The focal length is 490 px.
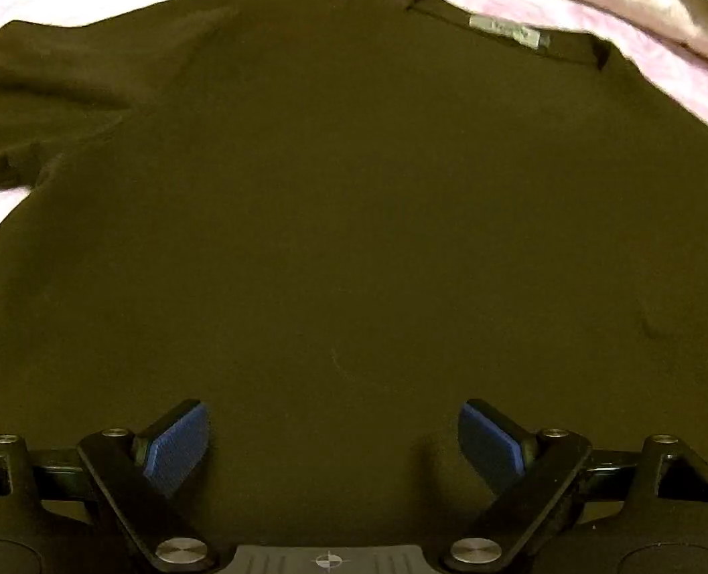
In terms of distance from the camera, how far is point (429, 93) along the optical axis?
279 millimetres

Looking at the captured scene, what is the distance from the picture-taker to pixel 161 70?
10.43 inches

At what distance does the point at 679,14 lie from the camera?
333 mm

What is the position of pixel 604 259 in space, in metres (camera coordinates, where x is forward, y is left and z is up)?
(0.234, -0.133, 0.015)

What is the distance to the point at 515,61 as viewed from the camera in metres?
0.312

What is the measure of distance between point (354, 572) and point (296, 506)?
126 millimetres

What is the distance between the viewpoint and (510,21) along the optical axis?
0.341 m

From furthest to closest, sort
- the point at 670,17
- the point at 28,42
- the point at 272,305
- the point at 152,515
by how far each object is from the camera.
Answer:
the point at 670,17 → the point at 28,42 → the point at 272,305 → the point at 152,515

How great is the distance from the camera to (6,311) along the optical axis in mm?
186

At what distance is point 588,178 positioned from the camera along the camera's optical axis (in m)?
0.260

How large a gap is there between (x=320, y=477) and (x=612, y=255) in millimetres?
185

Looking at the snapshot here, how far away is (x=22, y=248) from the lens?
0.657 ft

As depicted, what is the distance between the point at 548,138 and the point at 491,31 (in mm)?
120

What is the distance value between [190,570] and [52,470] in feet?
0.146

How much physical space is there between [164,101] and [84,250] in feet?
0.339

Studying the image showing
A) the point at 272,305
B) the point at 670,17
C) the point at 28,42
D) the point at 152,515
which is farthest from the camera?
the point at 670,17

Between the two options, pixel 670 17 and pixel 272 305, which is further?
pixel 670 17

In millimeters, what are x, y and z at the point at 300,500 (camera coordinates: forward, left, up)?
(170, 19, -80)

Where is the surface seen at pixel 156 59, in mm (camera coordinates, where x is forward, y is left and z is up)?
(269, 124, 146)

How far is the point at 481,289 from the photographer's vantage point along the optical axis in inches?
8.60

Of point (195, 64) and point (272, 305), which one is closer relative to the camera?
point (272, 305)

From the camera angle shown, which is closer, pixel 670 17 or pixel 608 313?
pixel 608 313

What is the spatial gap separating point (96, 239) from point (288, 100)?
13.1 cm
